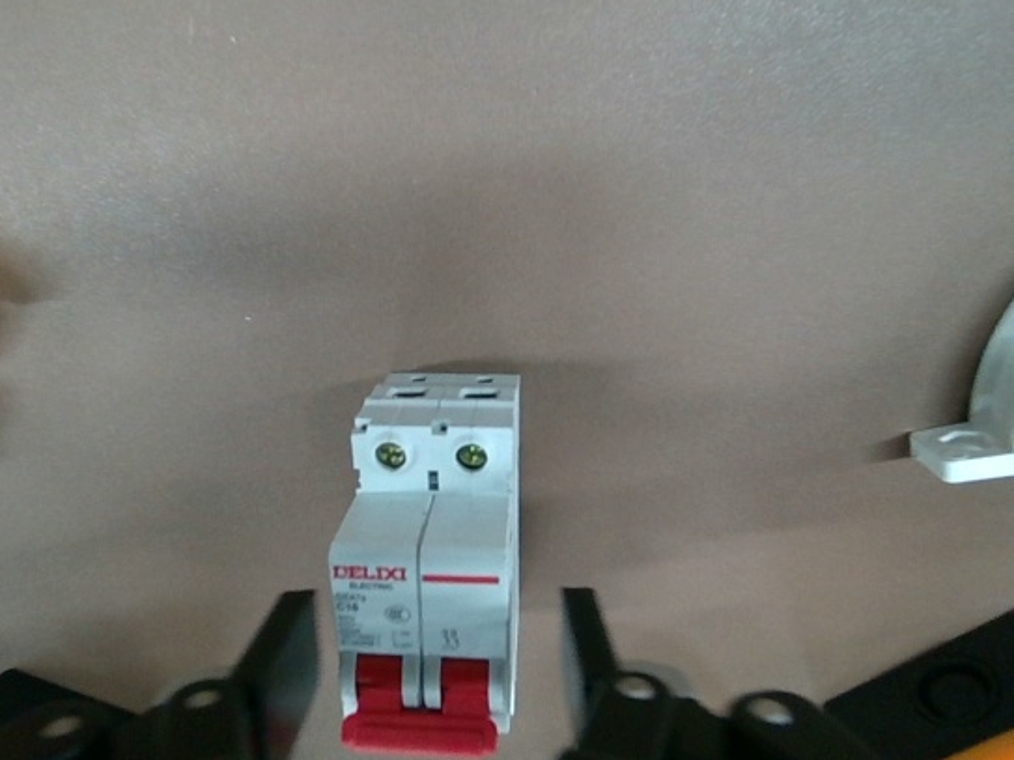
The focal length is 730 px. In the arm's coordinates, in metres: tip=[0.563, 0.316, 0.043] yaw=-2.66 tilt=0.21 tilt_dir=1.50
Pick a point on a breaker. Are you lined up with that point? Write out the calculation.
Breaker: pixel (424, 551)
Spot straight below the gripper: (436, 622)
Gap right in the picture ~ 0.000 m
Gap up in the picture ~ 0.027 m
Picture right, in the arm's axes = (cos(yaw), sin(yaw)) = (cos(-2.66), sin(-2.66)) = (-0.886, -0.463)
Picture up, in the arm's axes = (-sin(yaw), cos(yaw)) = (0.463, -0.886)
Move = gap right * picture right + gap up * picture up = 0.000 * (-0.886, -0.463) + 0.027 * (0.463, -0.886) = (0.013, -0.024) m
Goal = tip + move = (0.563, 0.316) + (0.013, -0.024) = (0.576, 0.292) m
Length of the move = sqrt(0.013**2 + (-0.024)**2) = 0.027 m
Lined up (within 0.02 m)? 0.027 >= 0.02, so no
